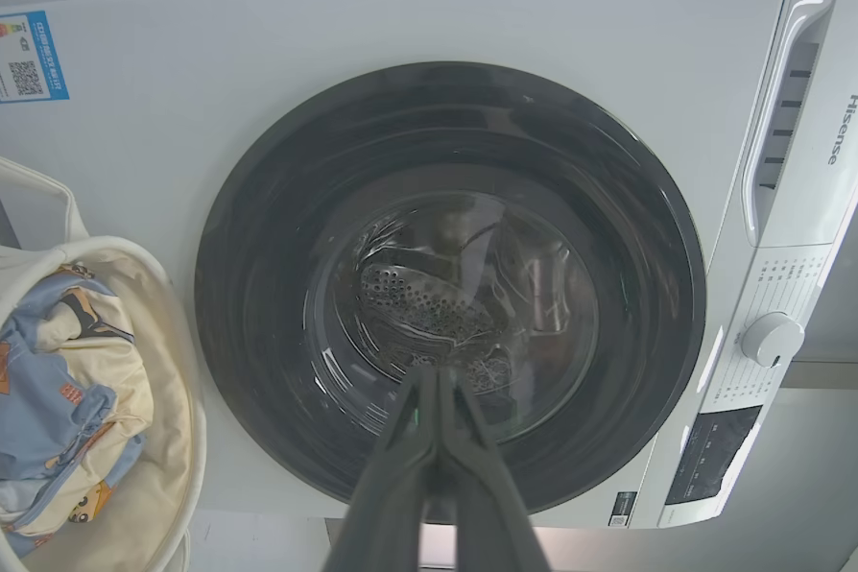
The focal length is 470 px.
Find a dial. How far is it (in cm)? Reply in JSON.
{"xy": [771, 339], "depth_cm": 48.6}
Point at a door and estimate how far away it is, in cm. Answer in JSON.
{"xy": [267, 376], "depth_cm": 49.3}
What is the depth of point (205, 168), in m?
0.42
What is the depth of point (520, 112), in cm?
36.8
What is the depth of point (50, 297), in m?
0.38
